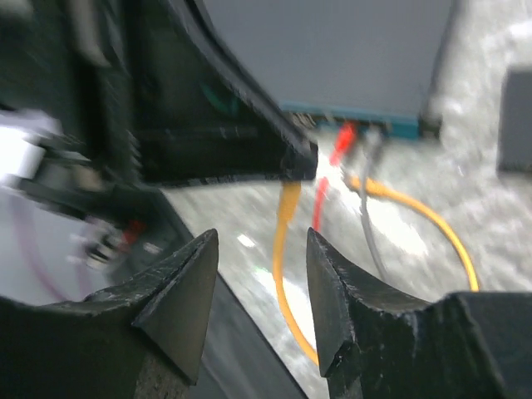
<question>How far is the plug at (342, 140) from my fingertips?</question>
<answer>22.9 cm</answer>
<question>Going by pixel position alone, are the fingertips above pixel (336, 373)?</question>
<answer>yes</answer>
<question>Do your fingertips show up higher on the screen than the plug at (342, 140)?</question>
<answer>no</answer>
